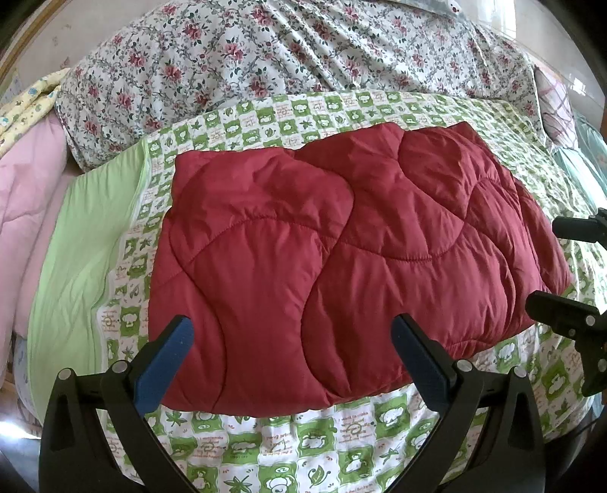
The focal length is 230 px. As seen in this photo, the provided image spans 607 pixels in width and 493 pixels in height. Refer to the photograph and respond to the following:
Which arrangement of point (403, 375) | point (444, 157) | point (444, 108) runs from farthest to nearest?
1. point (444, 108)
2. point (444, 157)
3. point (403, 375)

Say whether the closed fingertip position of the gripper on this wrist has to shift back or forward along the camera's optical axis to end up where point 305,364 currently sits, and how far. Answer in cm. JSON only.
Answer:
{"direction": "forward", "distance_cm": 2.2}

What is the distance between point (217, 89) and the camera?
415mm

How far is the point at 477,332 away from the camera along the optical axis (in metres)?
0.137

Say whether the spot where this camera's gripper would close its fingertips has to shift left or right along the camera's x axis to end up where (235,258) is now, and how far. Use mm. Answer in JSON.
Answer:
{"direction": "left", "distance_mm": 48}

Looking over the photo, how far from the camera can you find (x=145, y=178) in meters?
0.458

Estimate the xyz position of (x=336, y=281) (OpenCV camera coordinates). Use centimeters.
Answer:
(3.2, 2.5, 16.9)

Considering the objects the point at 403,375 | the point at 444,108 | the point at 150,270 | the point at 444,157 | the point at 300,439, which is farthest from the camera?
the point at 444,108

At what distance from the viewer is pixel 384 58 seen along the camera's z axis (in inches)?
15.83

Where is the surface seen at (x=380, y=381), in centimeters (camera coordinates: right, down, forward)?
(6.4, 9.9, 14.3)

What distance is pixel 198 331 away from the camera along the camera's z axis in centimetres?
17.1

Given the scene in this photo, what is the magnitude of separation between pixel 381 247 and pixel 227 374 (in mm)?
156

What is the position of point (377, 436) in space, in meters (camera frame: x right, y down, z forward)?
(0.086, 0.194, 0.170)

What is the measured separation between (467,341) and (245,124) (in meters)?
0.546

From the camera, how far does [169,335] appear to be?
0.081 metres

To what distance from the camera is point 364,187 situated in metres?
0.209

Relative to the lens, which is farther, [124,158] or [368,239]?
[124,158]

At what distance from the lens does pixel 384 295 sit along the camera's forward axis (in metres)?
0.156

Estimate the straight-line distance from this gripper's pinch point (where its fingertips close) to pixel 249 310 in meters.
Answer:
0.053

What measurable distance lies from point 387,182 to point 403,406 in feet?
0.757

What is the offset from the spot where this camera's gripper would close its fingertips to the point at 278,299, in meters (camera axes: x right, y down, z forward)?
(-0.011, 0.004, 0.040)

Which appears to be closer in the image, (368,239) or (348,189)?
(368,239)

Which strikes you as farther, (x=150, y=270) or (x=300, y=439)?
(x=150, y=270)

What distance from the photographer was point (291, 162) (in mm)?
252

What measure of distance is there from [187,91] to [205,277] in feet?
1.546

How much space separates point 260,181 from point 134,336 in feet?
0.861

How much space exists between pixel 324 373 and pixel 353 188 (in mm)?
164
